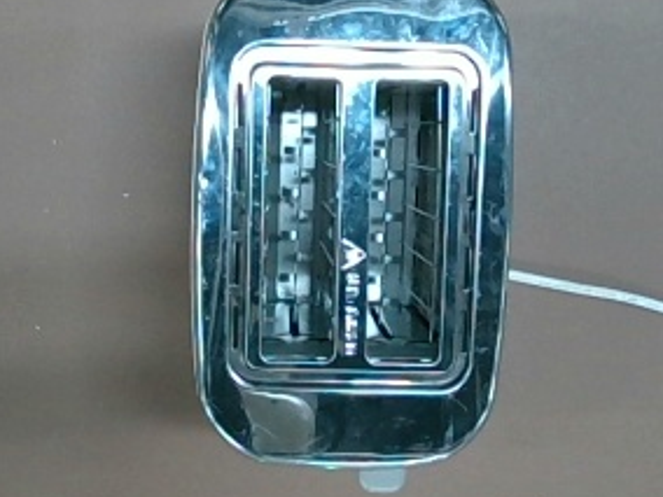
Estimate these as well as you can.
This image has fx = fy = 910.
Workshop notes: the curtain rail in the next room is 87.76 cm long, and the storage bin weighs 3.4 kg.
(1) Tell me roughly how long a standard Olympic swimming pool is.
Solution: A standard Olympic swimming pool is 50 metres long.
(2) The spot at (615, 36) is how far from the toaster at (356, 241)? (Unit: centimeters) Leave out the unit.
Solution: 28.9
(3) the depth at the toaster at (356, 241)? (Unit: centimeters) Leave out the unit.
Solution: 44.6
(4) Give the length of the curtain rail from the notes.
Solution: 87.76 cm
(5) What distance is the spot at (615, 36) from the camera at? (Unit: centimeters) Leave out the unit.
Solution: 62.0
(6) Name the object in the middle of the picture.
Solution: A shiny metal two-slot toaster.
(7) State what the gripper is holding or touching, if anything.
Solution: Nothing; no gripper is visible.
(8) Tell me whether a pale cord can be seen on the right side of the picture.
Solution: Yes, a pale cord runs off to the right.
